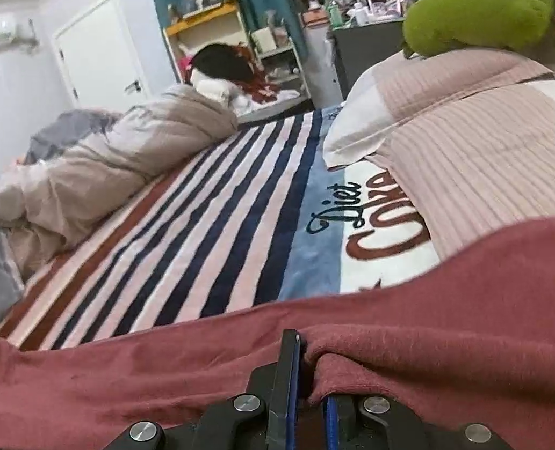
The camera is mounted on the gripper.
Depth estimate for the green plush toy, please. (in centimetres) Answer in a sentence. The green plush toy has a depth from the camera of 38.9 cm.
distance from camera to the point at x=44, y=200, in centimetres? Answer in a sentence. In camera coordinates, the point at x=44, y=200 has a depth of 66.4 cm.
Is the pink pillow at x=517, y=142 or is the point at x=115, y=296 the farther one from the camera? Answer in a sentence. Of the pink pillow at x=517, y=142 and the point at x=115, y=296, the more remote from the camera is the point at x=115, y=296.
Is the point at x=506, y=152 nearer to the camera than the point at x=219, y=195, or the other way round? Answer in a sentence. Between the point at x=219, y=195 and the point at x=506, y=152, the one that comes first in depth is the point at x=506, y=152.
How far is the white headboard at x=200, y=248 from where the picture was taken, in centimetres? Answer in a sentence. I don't see the white headboard anywhere in the frame.
